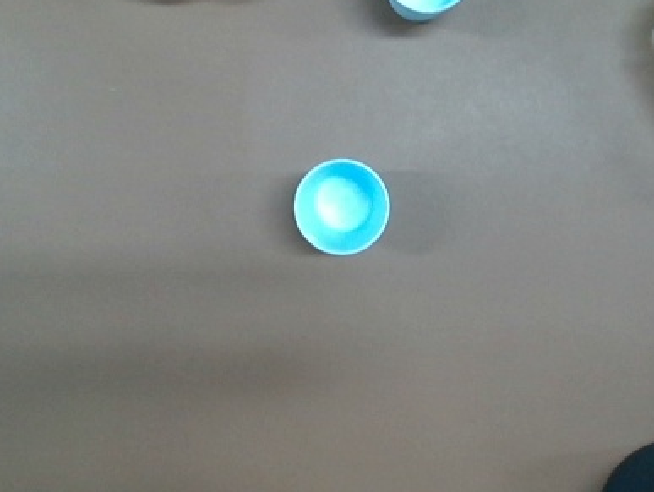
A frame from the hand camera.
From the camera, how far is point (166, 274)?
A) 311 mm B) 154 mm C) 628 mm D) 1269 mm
C) 628 mm
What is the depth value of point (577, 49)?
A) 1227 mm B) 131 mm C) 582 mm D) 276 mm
C) 582 mm
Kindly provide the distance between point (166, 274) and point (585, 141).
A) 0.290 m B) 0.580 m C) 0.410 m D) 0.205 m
C) 0.410 m
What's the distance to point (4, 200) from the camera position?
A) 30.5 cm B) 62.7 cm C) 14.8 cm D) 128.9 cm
B) 62.7 cm
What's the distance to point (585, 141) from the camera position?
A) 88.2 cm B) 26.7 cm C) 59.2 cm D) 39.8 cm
C) 59.2 cm
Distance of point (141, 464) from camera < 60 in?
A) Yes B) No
A) Yes
